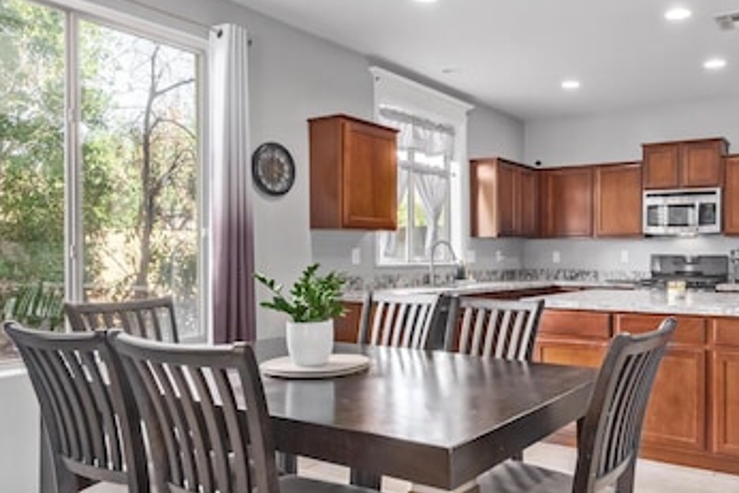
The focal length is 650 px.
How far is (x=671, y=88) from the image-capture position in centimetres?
575

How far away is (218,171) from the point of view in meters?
3.99

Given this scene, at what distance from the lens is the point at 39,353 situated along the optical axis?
1.98m

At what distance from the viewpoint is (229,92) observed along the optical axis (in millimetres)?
4009

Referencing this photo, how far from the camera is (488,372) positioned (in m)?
2.16

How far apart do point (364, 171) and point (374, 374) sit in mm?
2661

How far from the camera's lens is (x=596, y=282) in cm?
681

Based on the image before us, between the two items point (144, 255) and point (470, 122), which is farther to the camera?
point (470, 122)

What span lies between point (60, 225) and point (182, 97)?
103 cm

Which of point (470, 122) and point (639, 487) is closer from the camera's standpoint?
point (639, 487)

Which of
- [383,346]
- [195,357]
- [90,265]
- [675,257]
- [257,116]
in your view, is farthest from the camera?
[675,257]

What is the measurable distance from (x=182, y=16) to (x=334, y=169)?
49.7 inches

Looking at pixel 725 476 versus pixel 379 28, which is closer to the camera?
pixel 725 476

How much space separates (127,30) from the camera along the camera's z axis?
384 centimetres

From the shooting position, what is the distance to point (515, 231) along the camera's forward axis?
6.68 m

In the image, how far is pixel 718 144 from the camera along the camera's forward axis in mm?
5761

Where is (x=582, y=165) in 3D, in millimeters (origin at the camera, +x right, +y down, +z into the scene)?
(2365, -905, 6953)

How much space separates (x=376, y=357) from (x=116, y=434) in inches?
37.8

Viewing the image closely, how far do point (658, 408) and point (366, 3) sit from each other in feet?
9.70

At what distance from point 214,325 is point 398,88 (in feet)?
8.65

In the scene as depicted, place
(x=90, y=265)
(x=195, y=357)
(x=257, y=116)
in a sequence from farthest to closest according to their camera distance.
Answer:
1. (x=257, y=116)
2. (x=90, y=265)
3. (x=195, y=357)

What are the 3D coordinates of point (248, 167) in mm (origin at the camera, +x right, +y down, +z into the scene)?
(-692, -476, 4166)

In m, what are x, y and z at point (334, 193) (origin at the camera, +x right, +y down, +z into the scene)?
(-0.21, -0.36, 4.56)
